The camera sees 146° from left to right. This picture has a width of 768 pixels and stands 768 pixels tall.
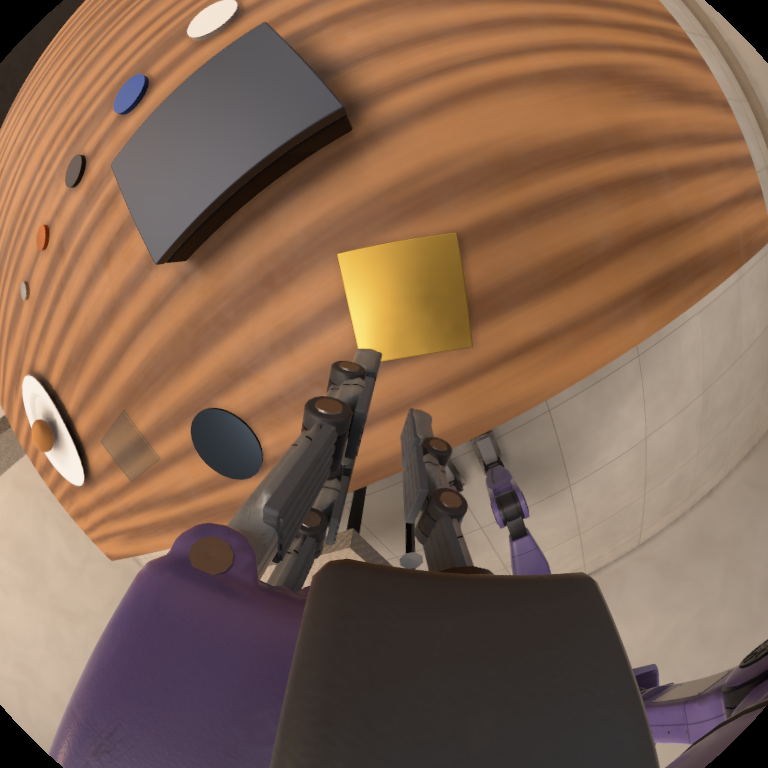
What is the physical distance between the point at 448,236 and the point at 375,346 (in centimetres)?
10.1

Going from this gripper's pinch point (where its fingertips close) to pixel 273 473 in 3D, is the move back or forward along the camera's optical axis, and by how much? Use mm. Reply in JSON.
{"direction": "back", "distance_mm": 86}

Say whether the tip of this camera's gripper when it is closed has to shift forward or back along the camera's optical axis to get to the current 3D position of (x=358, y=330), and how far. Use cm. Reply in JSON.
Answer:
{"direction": "forward", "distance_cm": 7.7}

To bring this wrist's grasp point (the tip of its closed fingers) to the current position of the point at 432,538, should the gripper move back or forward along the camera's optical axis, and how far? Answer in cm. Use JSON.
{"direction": "back", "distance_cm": 5.4}

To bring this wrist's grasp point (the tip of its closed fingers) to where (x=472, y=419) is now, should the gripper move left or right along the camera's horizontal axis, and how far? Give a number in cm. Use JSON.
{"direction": "right", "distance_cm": 7.8}

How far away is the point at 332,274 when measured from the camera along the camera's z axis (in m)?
0.216

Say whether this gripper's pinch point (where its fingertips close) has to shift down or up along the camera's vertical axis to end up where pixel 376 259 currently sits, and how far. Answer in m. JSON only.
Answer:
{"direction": "up", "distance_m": 0.118}

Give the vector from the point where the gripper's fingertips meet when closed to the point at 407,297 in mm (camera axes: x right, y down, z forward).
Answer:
(17, -91, 65)

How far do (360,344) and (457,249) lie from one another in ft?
0.341

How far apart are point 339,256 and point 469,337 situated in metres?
0.117

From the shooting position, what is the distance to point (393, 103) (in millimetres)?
159

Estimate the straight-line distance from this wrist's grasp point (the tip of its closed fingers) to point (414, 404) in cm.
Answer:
10.6

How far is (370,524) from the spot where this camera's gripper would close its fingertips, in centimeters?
140.2

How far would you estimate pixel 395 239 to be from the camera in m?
0.204

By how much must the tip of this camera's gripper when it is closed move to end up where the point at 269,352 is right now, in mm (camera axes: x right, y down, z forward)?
(-98, -54, 91)

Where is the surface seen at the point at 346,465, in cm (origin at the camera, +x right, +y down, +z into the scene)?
(-1.9, 4.2, 15.0)

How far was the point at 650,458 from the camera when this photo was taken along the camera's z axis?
117.3 cm

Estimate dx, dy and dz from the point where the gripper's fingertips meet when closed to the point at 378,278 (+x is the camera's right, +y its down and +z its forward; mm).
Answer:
(-4, -105, 61)

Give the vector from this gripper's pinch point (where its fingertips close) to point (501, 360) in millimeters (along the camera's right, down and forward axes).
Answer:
(97, -46, 83)

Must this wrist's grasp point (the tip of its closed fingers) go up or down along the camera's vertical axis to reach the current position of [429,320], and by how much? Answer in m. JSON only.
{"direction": "up", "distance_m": 0.075}
